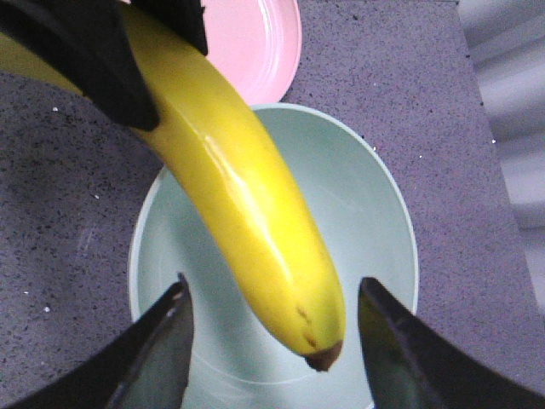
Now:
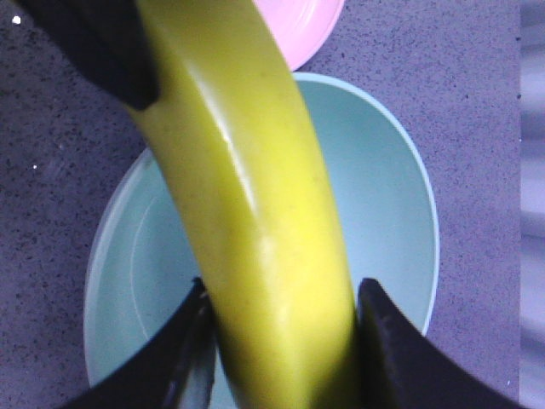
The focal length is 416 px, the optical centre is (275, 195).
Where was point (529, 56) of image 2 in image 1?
[481, 69]
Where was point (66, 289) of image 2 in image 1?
[113, 309]
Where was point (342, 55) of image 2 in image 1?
[310, 95]
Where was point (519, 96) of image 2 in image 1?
[482, 104]
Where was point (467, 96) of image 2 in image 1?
[431, 111]
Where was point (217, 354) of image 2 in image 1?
on the gripper
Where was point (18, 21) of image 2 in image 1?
[56, 110]
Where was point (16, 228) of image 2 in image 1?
[70, 263]
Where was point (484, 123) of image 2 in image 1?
[454, 132]
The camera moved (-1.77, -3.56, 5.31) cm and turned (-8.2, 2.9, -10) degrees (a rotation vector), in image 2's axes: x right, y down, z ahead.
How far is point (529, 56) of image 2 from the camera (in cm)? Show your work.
Match in image 1: (481, 69)
Lens distortion: small
Without the rotation = (481, 69) rotated by (8.2, -2.9, 10) degrees = (489, 43)
Parallax in x = 489 - 529 = -40 px
Pixels from centre = 489 - 275 = 214 px
Depth = (focal length * move right - pixels from centre * move ahead) / parallax = (416 * (-1.77) - 214 * 5.31) / (-40) = (-736.32 - 1136.34) / (-40) = -1872.66 / (-40) = 46.8 cm
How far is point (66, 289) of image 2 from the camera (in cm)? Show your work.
Match in image 1: (113, 309)
Lens distortion: small
Without the rotation = (113, 309) rotated by (8.2, -2.9, 10) degrees = (80, 218)
Parallax in y = 218 - 289 = -71 px
Pixels from centre = 218 - 195 = 23 px
Depth = (focal length * move down - pixels from centre * move ahead) / parallax = (416 * (-3.56) - 23 * 5.31) / (-71) = (-1480.96 - 122.13) / (-71) = -1603.09 / (-71) = 22.6 cm
